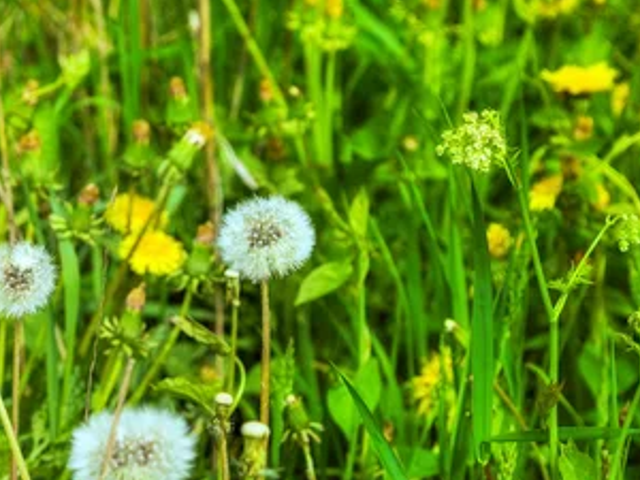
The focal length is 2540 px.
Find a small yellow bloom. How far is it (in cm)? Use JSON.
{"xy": [581, 77], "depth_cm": 142.4}
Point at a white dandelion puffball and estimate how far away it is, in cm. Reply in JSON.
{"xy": [133, 457], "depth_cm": 93.7}
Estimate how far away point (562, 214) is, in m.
1.406
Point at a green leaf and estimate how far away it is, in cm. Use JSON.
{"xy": [395, 476], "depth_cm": 103.2}
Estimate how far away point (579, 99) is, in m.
1.434
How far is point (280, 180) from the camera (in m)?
1.422
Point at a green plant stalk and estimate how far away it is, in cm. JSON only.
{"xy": [18, 457], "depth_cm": 95.7}
